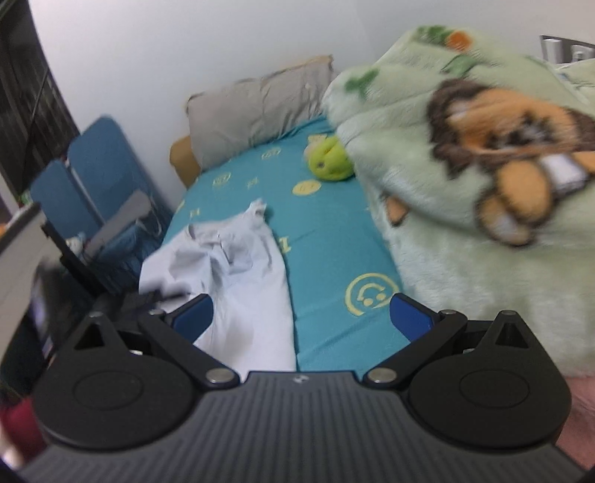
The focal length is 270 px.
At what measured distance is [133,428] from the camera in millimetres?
35

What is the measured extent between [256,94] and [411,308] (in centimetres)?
112.7

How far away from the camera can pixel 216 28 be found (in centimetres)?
99.5

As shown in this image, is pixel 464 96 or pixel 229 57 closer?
pixel 464 96

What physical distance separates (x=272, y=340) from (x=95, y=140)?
4.678 ft

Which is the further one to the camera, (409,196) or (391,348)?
(391,348)

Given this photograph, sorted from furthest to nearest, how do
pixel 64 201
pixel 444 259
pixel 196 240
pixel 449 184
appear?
1. pixel 64 201
2. pixel 196 240
3. pixel 444 259
4. pixel 449 184

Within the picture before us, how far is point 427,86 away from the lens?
21.4 cm

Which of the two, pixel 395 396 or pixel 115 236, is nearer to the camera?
pixel 395 396

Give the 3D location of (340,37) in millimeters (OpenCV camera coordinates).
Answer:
(190, -939, 1112)

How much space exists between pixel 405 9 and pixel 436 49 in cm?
77.9

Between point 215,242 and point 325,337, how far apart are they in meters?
0.312

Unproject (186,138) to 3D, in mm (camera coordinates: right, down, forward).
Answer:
(-552, -434, 1190)

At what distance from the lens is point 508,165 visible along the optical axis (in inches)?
5.76

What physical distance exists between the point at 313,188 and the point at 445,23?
711 mm

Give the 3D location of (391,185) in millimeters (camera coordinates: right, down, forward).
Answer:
(83, -41, 247)

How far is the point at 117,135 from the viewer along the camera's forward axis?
3.721ft

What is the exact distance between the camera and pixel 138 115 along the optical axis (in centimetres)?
113.2

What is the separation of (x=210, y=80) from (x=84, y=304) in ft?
4.255

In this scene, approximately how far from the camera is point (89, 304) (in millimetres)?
1071

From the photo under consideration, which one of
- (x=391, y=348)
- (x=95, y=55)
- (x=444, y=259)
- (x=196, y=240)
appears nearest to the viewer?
(x=444, y=259)

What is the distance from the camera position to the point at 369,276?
1.299 ft

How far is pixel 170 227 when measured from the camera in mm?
869
